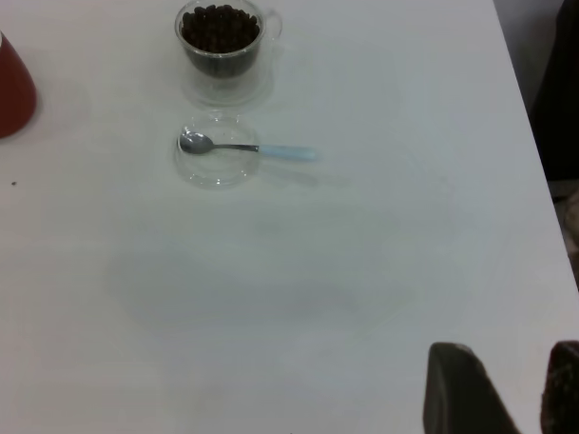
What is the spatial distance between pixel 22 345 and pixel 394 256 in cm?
32.2

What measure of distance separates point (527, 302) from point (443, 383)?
1.430 feet

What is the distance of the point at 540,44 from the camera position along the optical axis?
990 mm

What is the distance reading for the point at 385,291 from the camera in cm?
50.2

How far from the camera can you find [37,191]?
1.793 feet

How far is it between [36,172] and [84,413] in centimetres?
24.1

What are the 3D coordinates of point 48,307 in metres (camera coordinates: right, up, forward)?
(-0.202, -0.077, 0.486)

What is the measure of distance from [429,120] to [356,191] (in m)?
0.121

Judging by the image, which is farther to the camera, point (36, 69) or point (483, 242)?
point (36, 69)

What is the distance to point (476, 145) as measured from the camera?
0.589 metres

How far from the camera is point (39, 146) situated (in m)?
0.574

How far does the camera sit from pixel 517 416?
450mm

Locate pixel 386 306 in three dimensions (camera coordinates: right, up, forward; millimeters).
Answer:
(83, -77, 495)

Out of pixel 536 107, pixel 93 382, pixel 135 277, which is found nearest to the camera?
pixel 93 382

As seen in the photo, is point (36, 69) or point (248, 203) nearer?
point (248, 203)

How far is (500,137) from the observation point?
23.40 inches

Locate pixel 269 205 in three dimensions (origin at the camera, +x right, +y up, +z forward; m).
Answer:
(-0.019, 0.011, 0.546)

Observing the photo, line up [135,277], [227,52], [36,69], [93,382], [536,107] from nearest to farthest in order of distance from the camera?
[93,382] < [135,277] < [227,52] < [36,69] < [536,107]

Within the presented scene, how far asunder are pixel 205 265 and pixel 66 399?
15.4cm

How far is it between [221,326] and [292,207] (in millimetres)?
134

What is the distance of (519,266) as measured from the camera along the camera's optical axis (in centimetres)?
51.9

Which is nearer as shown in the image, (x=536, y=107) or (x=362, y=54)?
(x=362, y=54)

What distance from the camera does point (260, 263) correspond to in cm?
51.4
